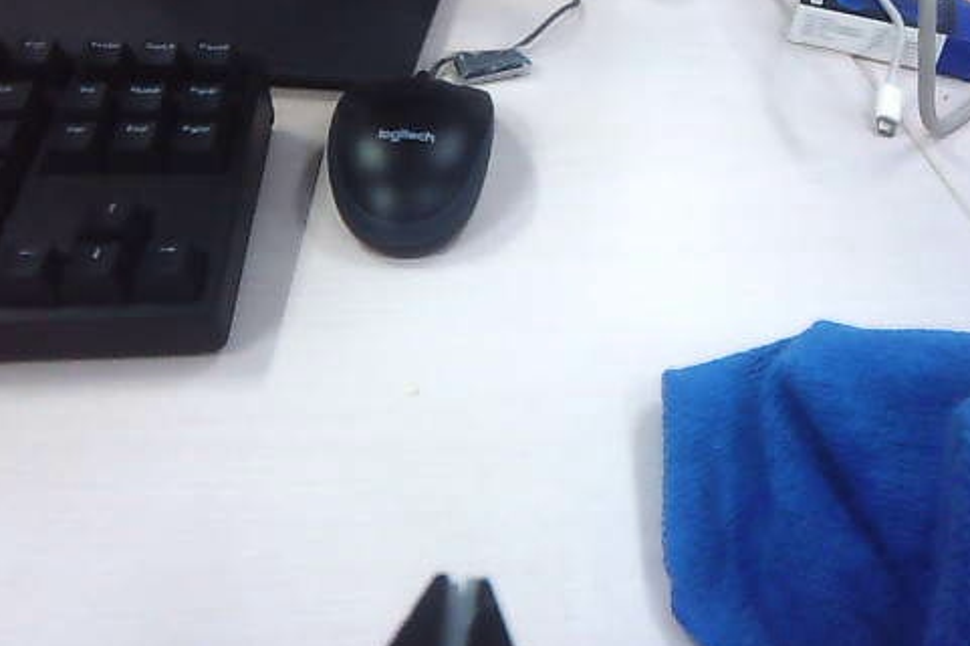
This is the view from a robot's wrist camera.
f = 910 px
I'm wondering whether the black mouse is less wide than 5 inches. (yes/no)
Yes.
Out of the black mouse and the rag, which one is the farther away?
The black mouse is the more distant one.
